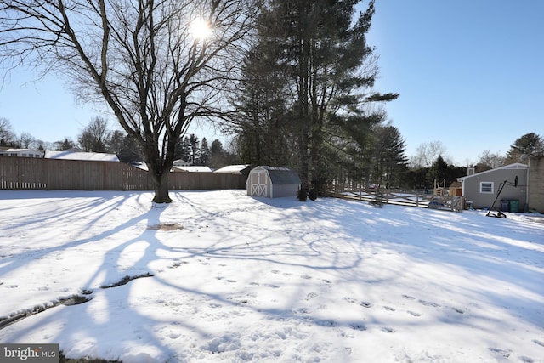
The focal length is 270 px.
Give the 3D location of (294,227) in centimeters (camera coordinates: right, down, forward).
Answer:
(76, 156, 900)

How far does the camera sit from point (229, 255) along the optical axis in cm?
535

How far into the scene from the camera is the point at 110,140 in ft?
178

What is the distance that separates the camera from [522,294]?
13.2 ft

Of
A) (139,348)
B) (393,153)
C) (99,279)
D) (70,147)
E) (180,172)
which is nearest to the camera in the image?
(139,348)

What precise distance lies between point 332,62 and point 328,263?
13.9 metres

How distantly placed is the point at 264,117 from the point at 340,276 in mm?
9095

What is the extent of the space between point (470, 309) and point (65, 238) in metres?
7.80

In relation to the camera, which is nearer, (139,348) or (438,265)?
(139,348)

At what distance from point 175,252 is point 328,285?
316 centimetres

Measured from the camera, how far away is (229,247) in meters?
5.97

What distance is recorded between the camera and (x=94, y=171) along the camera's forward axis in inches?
715

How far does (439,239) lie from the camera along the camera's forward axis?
8031mm

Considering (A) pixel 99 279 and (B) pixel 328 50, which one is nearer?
(A) pixel 99 279

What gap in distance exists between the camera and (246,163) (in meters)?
34.1

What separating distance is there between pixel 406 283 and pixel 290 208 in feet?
33.3

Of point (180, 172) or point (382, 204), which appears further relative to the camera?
point (180, 172)

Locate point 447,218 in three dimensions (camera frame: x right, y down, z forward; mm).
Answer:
(8822, 1837, 13344)

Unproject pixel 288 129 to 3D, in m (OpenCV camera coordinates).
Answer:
(0.87, -2.73, 13.98)

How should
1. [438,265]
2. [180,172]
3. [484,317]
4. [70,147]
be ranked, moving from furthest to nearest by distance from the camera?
[70,147]
[180,172]
[438,265]
[484,317]

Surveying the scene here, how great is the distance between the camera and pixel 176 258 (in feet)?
16.4

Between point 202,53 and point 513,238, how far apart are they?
13.2m

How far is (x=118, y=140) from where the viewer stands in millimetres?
55375
